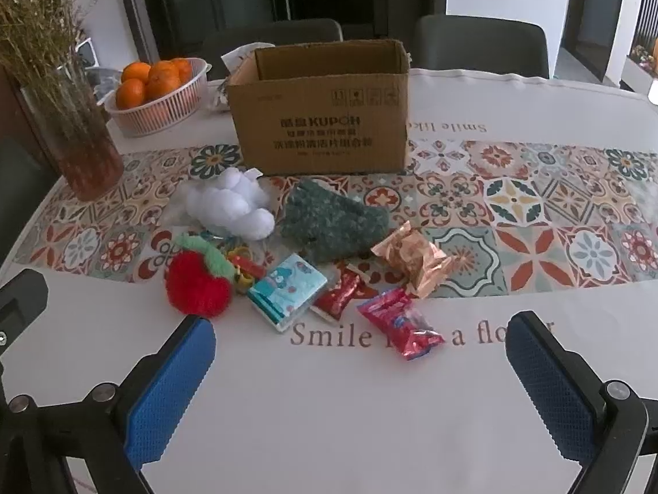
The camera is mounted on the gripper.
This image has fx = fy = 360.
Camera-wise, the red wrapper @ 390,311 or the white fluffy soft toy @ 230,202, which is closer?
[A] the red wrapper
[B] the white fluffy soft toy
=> [A]
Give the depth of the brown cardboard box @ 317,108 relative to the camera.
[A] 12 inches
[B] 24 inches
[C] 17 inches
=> [C]
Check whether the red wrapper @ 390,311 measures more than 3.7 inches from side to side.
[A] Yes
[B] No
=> [B]
